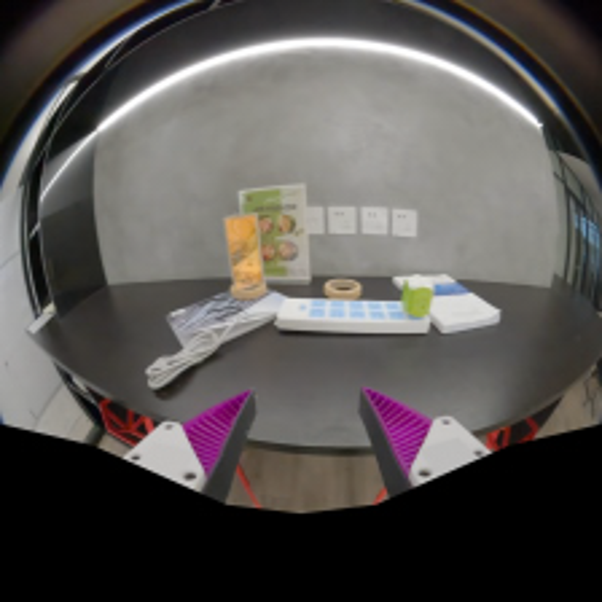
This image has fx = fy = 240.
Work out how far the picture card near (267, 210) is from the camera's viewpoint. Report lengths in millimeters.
673 mm

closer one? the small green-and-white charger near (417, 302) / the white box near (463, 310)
The small green-and-white charger

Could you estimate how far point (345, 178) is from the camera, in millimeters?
649 mm

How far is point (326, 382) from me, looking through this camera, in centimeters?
35.4 cm

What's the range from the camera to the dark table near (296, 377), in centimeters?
37.1 cm

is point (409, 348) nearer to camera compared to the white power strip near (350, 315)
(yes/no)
Yes

